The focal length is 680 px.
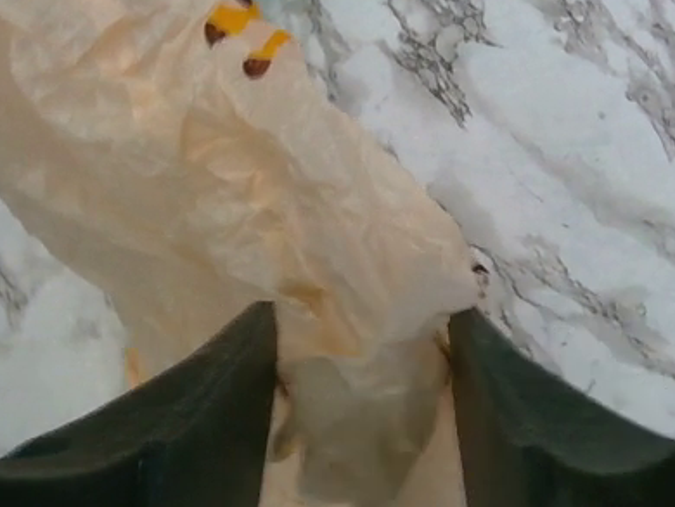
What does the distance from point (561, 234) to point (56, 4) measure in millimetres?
291

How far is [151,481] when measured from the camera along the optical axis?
7.5 centimetres

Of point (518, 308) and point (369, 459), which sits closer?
point (369, 459)

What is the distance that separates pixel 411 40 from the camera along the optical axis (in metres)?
0.401

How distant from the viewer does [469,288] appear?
0.135 metres

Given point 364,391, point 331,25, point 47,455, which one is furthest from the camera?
point 331,25

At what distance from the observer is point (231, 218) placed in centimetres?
14.2

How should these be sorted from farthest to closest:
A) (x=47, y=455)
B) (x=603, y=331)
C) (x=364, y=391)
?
(x=603, y=331) → (x=364, y=391) → (x=47, y=455)

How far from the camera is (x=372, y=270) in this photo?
133 mm

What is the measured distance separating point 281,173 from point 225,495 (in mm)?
62

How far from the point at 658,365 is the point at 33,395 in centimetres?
32.7

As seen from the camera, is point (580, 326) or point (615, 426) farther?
point (580, 326)

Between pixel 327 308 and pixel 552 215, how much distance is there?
0.867 ft

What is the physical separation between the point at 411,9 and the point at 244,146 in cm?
30.0

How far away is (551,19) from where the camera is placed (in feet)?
1.307

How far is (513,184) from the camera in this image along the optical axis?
37.6 cm

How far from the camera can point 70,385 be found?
0.367 m

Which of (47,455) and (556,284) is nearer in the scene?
(47,455)

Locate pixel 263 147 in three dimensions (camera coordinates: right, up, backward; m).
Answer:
(-0.015, 0.021, -0.139)

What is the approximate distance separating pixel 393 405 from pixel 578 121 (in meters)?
0.291

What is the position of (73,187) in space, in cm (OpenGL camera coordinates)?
(-5.8, 1.5, -15.4)

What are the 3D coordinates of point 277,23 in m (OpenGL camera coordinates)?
(-0.036, 0.139, -0.409)

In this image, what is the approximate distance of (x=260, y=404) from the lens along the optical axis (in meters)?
0.131
